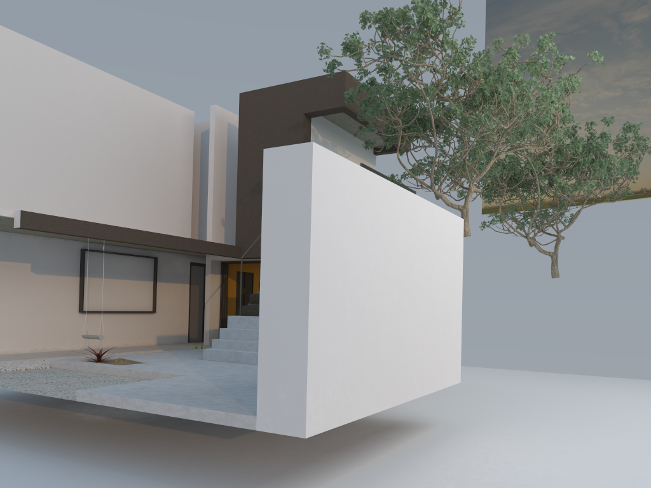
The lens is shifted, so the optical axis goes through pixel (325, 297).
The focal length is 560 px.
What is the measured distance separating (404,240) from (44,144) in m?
7.94

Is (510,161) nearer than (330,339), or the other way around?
(330,339)

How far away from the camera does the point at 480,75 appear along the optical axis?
859 centimetres

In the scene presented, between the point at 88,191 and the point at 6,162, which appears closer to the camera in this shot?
the point at 6,162

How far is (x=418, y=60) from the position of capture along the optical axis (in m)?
8.58

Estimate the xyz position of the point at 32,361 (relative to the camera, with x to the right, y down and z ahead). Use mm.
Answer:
(-4782, 1047, 9148)

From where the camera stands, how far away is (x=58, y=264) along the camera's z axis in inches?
429

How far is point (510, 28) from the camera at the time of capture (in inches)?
857

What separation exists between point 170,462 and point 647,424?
7.07 metres

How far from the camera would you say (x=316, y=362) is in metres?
4.57

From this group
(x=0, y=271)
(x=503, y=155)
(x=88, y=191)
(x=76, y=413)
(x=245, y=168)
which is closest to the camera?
(x=76, y=413)

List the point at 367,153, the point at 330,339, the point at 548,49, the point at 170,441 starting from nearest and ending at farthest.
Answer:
1. the point at 330,339
2. the point at 170,441
3. the point at 548,49
4. the point at 367,153

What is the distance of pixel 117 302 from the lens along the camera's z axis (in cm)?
1209

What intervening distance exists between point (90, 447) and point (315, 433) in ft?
10.9

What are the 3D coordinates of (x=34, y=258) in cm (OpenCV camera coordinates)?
(-543, -72, 1046)

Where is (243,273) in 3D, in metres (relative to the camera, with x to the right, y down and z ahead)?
(-2.14, -0.61, 14.57)

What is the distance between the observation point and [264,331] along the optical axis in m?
4.66

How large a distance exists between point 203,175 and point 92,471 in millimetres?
10479

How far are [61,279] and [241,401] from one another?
716cm

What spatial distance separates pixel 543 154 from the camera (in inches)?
561

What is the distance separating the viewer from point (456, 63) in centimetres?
880

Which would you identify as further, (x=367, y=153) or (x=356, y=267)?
(x=367, y=153)

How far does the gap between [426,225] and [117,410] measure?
18.0ft
